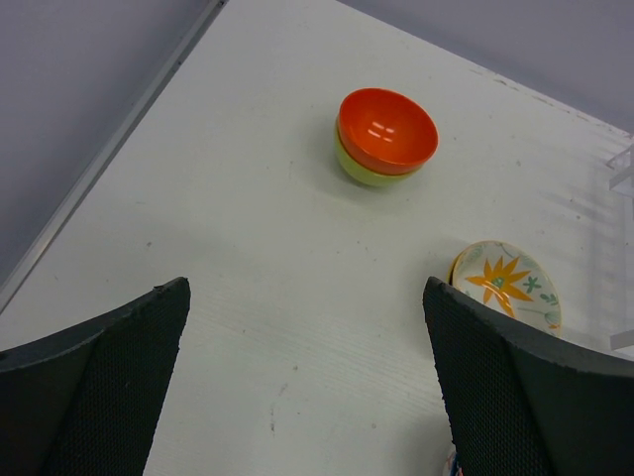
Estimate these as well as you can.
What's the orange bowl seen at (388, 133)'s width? 0.112 metres
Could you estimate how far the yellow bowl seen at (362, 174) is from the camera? 0.420 metres
